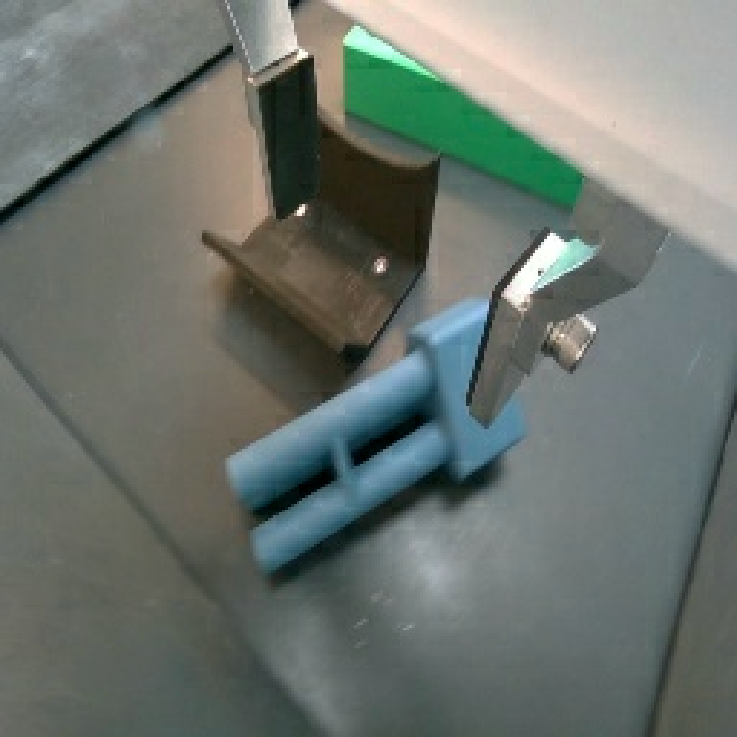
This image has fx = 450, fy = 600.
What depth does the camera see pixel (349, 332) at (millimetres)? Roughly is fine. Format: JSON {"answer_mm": 298}
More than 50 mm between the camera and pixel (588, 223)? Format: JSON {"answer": true}
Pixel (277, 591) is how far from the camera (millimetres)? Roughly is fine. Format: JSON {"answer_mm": 238}
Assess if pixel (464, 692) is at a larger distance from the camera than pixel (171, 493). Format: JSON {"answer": false}
